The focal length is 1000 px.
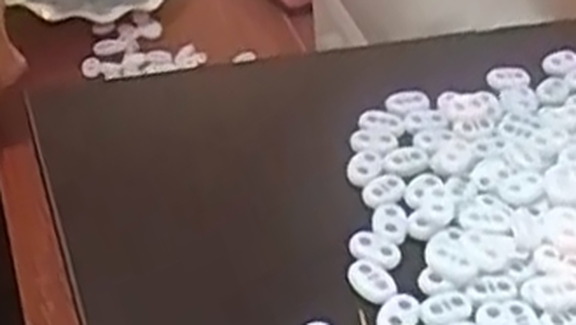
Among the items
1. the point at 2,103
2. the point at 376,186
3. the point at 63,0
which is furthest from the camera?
the point at 63,0

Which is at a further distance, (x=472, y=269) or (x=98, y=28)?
(x=98, y=28)

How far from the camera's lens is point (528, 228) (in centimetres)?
43.0

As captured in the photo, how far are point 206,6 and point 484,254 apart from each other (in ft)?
2.015

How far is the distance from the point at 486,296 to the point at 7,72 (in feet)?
1.684

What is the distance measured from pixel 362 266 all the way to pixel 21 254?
0.391 metres

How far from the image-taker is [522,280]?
412 mm

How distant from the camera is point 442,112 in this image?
0.495 m

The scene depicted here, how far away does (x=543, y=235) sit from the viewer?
425mm

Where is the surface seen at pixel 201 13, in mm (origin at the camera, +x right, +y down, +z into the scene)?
(-85, -147, 986)

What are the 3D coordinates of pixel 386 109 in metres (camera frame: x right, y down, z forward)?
(0.049, -0.026, 0.492)

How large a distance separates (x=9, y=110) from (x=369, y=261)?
475 millimetres

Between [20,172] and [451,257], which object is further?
[20,172]

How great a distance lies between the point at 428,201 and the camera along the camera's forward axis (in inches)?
17.34

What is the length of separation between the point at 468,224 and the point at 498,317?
4.9 cm

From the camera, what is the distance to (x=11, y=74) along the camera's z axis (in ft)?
2.630

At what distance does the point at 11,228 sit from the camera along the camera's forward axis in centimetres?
74.5

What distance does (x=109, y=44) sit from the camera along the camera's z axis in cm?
92.6

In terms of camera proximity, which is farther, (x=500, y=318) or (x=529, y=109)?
(x=529, y=109)

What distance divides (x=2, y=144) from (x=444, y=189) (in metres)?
0.474

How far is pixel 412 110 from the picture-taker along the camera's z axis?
49.5 centimetres

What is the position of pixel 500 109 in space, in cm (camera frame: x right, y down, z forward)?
(10.8, -2.7, 50.7)

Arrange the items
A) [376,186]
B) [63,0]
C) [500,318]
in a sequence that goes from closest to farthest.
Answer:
[500,318], [376,186], [63,0]
